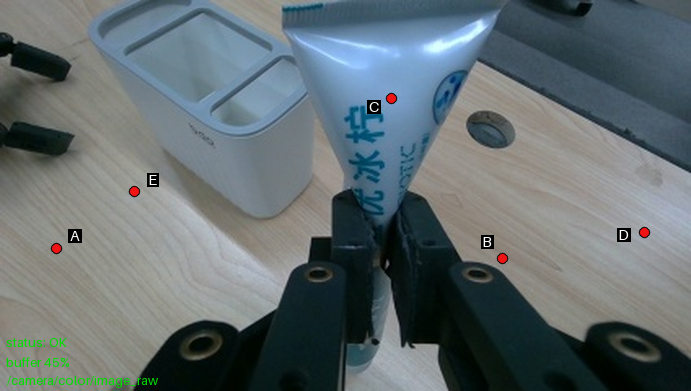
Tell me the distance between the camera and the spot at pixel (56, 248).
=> 26.6 cm.
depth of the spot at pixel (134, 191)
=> 29.4 cm.
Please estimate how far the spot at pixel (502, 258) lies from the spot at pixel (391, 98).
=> 25.5 cm.
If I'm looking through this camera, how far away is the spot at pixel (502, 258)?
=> 28.5 cm.
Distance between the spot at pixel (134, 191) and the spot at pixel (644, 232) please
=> 43.9 cm.
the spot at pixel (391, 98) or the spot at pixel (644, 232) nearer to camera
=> The spot at pixel (391, 98).
